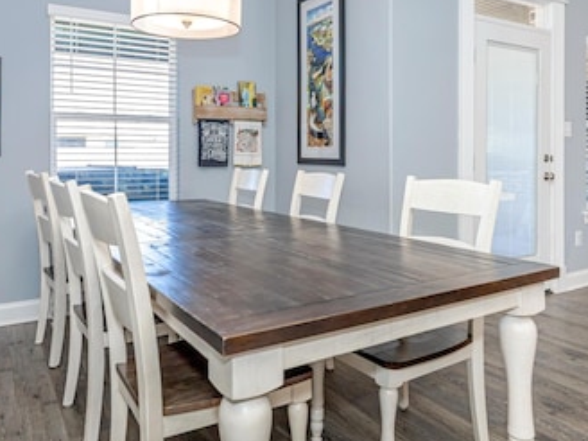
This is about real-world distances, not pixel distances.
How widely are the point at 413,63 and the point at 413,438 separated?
2.08m

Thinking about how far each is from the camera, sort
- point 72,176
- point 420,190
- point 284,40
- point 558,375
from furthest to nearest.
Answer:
point 284,40, point 72,176, point 558,375, point 420,190

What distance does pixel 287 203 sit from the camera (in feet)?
13.2

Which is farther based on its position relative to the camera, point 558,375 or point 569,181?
point 569,181

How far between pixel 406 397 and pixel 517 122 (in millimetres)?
2376

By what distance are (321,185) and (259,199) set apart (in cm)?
46

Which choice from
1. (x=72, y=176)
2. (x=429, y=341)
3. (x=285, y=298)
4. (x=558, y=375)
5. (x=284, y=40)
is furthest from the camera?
(x=284, y=40)

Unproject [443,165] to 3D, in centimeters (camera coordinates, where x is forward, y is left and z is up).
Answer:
(327, -95, 37)

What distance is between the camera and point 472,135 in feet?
11.1

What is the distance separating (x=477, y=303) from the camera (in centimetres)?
139

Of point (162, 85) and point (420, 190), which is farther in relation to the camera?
point (162, 85)

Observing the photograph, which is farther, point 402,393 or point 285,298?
point 402,393

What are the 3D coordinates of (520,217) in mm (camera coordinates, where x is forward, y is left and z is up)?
(3790, -1641, 44)

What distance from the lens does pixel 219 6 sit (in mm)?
2018

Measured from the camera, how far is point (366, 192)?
3245 mm

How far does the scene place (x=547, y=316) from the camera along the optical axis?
3.48 metres

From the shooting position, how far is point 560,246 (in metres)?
4.00

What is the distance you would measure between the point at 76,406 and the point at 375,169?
2055 millimetres

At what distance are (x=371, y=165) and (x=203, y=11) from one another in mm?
1562

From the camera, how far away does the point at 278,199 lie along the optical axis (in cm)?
404

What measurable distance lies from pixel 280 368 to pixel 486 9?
10.9 ft

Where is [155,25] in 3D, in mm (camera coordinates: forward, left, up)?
(2306, 677, 950)

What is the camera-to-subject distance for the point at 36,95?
3.01m
